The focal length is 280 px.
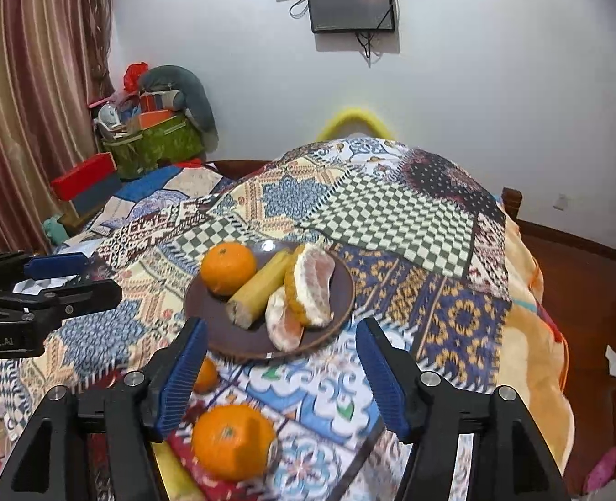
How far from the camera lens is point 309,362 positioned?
0.801 feet

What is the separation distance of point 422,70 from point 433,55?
0.332ft

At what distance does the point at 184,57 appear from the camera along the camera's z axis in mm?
1330

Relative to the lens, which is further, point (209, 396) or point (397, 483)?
point (209, 396)

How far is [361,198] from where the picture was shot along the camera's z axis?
19.03 inches

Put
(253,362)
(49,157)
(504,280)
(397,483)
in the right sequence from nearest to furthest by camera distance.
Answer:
(397,483) < (253,362) < (504,280) < (49,157)

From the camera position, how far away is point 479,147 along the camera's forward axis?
115.5 centimetres

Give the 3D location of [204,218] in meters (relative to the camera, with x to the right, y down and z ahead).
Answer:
(-0.178, -0.057, 0.466)

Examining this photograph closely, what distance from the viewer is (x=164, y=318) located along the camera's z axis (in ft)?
0.94

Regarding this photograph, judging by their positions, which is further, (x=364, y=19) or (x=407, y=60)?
(x=407, y=60)

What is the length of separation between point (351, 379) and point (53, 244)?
186.2 cm

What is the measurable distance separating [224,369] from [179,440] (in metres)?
0.09

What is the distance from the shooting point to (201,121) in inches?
59.12

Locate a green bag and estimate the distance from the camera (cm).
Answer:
(151,139), 129.4 cm

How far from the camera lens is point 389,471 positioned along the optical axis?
16.0cm

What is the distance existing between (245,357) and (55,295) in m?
0.17

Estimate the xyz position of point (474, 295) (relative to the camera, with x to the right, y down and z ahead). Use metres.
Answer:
(0.195, 0.051, 0.285)

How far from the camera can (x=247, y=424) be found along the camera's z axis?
0.16 metres
